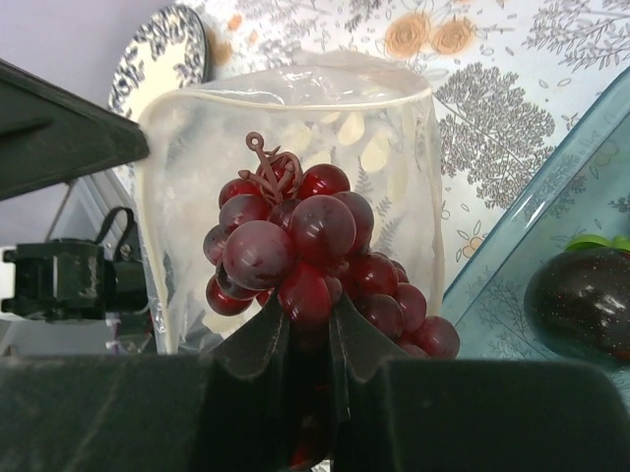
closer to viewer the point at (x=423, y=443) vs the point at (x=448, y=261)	the point at (x=423, y=443)
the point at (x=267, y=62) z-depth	41 cm
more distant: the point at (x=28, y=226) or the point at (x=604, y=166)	the point at (x=28, y=226)
